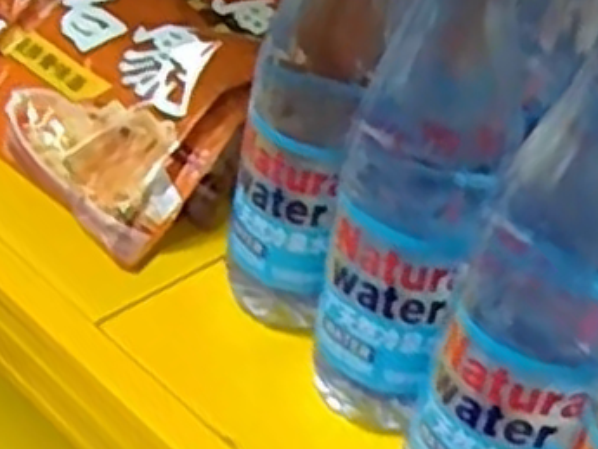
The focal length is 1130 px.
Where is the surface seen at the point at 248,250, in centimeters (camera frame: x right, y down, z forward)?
(-2.3, 1.1, 49.9)

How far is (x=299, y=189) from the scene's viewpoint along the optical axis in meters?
0.47

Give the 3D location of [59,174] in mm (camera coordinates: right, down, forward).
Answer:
(-121, -25, 558)

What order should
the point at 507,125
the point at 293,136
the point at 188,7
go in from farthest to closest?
1. the point at 188,7
2. the point at 293,136
3. the point at 507,125

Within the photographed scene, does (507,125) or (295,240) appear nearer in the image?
(507,125)

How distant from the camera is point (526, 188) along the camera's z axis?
39.7cm

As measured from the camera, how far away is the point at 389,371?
457 mm

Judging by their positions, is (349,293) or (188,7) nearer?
(349,293)

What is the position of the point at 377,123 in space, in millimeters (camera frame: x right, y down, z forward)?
(29, -38, 428)

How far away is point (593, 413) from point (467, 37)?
0.14m

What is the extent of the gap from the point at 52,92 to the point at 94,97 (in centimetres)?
2.5

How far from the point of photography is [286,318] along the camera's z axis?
1.712ft

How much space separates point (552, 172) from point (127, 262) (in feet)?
0.74

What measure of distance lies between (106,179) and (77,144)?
0.03m

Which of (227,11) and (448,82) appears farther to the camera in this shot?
(227,11)

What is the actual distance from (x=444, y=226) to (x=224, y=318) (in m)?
0.14

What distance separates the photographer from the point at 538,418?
39.0 cm

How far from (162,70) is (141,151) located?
0.04 m

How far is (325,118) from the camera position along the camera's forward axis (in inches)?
17.71

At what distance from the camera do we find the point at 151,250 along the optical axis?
539 mm

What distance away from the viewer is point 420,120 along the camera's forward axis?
422mm

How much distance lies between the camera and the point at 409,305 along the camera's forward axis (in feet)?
1.42

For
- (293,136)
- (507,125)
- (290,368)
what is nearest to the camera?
(507,125)
